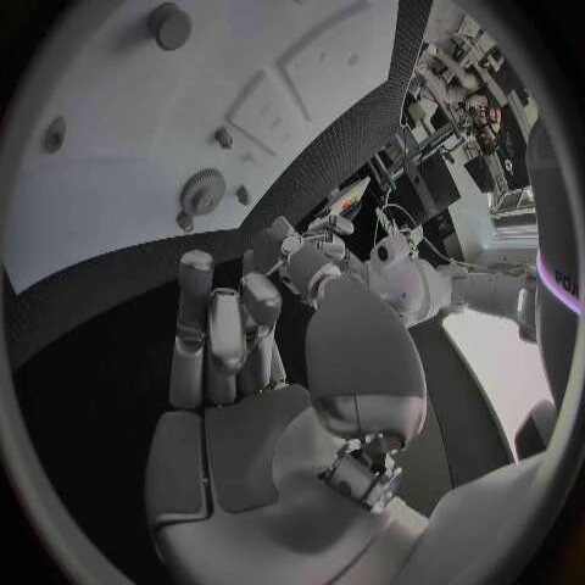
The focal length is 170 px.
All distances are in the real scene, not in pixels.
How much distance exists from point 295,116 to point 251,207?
0.602 ft

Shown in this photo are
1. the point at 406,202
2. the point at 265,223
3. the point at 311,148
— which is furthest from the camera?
the point at 406,202

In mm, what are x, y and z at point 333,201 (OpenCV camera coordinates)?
(385, -611, 1280)

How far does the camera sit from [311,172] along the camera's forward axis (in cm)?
35.5

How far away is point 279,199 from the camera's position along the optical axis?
1.250 ft

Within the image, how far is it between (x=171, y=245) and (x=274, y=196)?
0.770ft

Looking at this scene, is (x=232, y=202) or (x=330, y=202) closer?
(x=232, y=202)

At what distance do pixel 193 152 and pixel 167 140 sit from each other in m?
0.033

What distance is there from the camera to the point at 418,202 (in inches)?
33.20

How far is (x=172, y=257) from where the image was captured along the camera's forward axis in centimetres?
25.3

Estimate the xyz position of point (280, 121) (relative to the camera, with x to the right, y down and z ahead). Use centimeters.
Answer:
(-0.8, -16.4, 15.7)

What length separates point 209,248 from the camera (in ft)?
1.100

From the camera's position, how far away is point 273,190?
1.069ft

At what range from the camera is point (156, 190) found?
0.127m

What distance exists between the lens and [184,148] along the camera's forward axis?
11.4 centimetres

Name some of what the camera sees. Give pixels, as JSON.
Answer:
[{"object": "board", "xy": [123, 99]}]

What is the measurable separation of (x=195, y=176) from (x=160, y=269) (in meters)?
0.177
